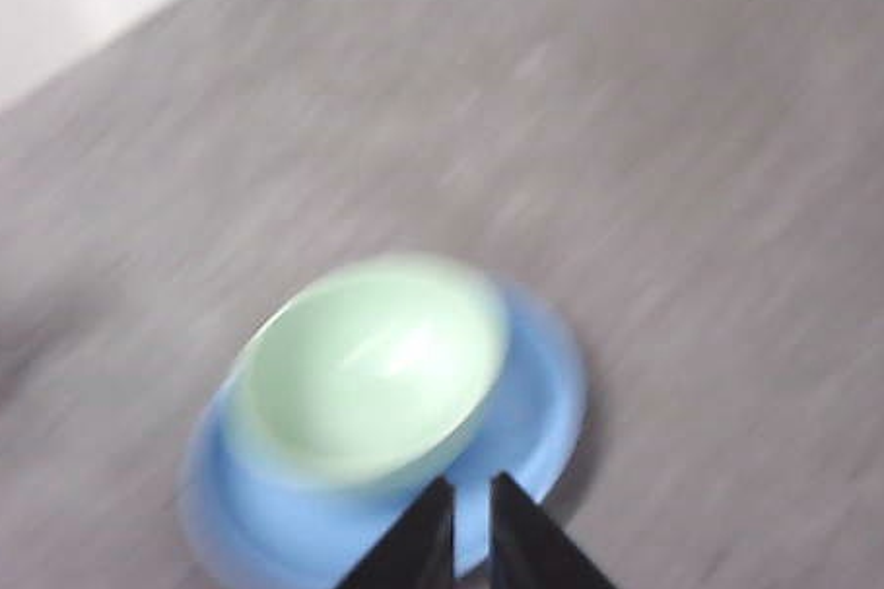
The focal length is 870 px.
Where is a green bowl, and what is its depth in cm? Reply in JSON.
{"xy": [368, 376], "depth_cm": 49.4}
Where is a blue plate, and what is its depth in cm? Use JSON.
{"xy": [278, 541], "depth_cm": 43.5}
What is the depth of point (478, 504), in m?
0.43
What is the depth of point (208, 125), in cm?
73.8
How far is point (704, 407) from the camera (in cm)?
45.3
